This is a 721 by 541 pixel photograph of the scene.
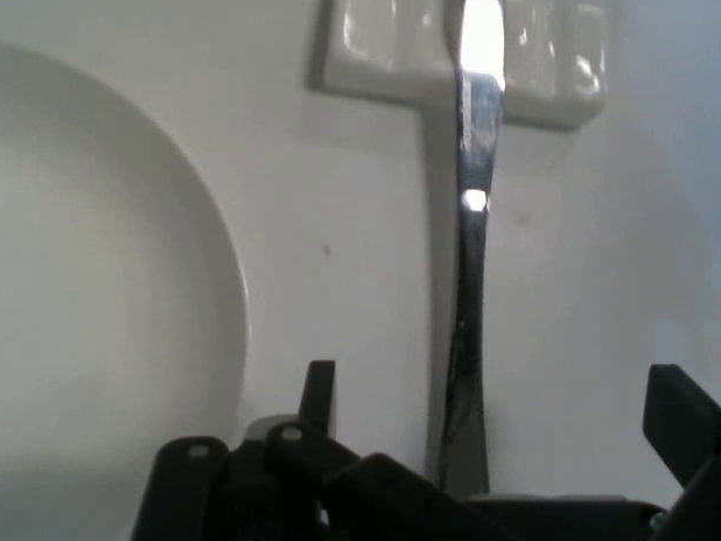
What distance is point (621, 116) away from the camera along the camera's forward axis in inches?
11.17

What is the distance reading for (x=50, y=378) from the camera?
0.762ft

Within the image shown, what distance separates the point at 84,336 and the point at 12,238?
0.132 feet

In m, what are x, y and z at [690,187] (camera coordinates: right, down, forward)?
(0.132, -0.033, 0.285)

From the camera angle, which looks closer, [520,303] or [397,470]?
[397,470]

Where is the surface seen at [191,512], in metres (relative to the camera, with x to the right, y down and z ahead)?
(-0.025, 0.036, 0.104)

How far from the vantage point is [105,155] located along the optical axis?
234 mm

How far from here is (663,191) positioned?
0.928 feet

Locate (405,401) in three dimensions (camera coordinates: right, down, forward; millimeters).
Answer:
(16, 47, 254)

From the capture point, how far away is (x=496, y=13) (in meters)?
0.260

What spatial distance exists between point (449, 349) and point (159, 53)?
15.0 cm

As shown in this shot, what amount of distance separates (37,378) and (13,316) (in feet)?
0.071

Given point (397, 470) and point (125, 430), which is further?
point (125, 430)

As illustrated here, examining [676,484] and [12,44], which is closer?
[12,44]

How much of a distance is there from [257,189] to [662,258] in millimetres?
159

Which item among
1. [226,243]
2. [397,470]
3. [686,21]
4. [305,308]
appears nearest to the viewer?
[397,470]

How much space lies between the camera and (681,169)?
285 millimetres

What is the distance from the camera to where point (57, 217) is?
23.7cm

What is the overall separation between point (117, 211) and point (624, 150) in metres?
0.193

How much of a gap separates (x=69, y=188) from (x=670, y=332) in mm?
226

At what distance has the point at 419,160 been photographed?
26.6cm

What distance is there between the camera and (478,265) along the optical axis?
0.841 feet

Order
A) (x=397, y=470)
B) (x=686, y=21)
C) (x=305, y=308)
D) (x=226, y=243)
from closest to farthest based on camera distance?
(x=397, y=470), (x=226, y=243), (x=305, y=308), (x=686, y=21)
